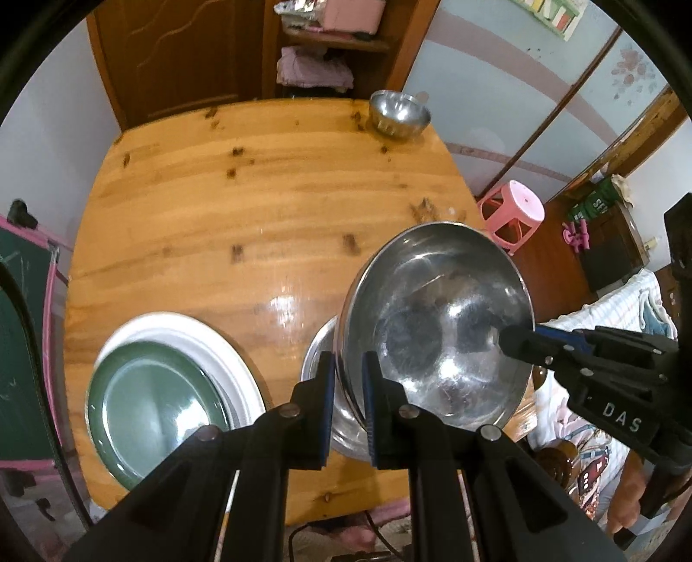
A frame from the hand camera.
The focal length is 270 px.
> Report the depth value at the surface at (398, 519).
Approximately 237mm.
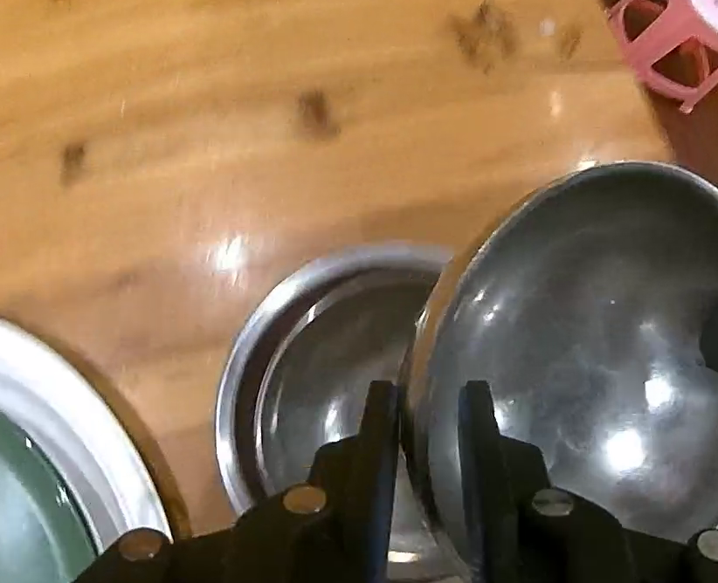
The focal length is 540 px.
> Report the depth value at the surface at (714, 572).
Approximately 57mm.
